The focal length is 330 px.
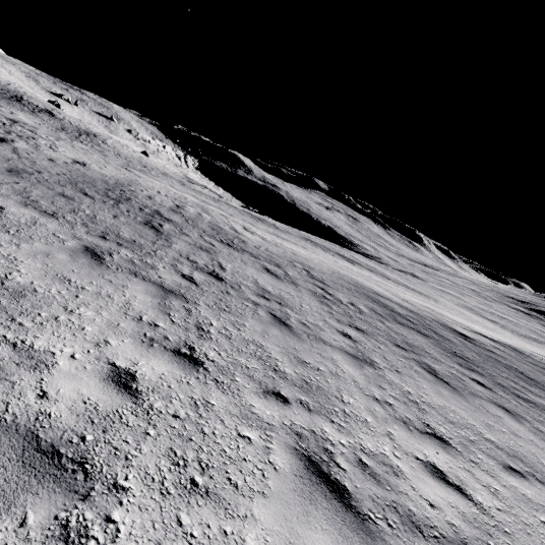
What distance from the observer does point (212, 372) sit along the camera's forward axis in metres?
4.28

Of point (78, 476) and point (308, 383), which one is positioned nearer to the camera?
point (78, 476)

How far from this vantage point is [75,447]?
96.2 inches

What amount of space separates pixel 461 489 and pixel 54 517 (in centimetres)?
444

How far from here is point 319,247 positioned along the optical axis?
5335 cm

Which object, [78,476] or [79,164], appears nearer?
[78,476]

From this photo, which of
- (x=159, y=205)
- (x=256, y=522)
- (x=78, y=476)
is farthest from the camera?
(x=159, y=205)

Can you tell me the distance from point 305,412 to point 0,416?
3.24 metres

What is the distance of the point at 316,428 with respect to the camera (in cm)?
402

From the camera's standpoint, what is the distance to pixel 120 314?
15.5ft

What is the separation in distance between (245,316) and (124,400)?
11.9ft

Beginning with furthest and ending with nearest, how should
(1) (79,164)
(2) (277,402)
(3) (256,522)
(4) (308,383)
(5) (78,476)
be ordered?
(1) (79,164) → (4) (308,383) → (2) (277,402) → (3) (256,522) → (5) (78,476)

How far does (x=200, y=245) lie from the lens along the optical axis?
418 inches

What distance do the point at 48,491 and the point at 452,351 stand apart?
11.7m

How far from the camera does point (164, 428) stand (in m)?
3.00

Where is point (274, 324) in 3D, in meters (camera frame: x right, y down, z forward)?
(0.03, 1.13, 6.84)

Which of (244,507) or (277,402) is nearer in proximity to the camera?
(244,507)

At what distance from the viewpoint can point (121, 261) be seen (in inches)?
266

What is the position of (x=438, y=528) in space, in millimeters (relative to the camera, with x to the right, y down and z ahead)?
(1691, 2610, 3175)

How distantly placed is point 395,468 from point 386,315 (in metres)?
8.64

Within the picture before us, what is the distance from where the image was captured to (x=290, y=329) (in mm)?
6941

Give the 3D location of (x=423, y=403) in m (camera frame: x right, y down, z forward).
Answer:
(2.89, 2.52, 6.12)

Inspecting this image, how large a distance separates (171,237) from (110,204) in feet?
8.34
